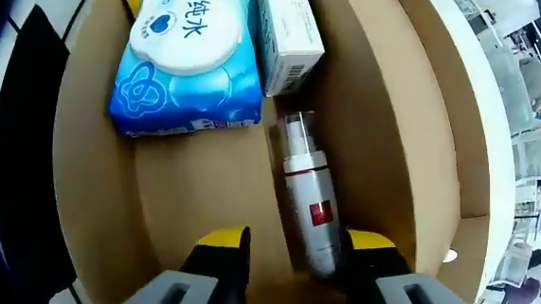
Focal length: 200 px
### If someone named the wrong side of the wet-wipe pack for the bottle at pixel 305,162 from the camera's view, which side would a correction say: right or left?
Right

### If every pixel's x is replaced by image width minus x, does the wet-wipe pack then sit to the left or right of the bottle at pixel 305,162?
Right

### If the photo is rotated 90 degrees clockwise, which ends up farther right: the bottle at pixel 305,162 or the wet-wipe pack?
The wet-wipe pack

